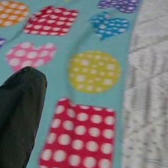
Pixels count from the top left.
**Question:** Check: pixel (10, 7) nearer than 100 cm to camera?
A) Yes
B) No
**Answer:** A) Yes

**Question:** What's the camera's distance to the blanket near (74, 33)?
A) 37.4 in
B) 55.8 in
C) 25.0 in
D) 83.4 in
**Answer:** C) 25.0 in

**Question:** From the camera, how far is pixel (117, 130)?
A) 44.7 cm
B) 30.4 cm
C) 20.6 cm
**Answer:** A) 44.7 cm

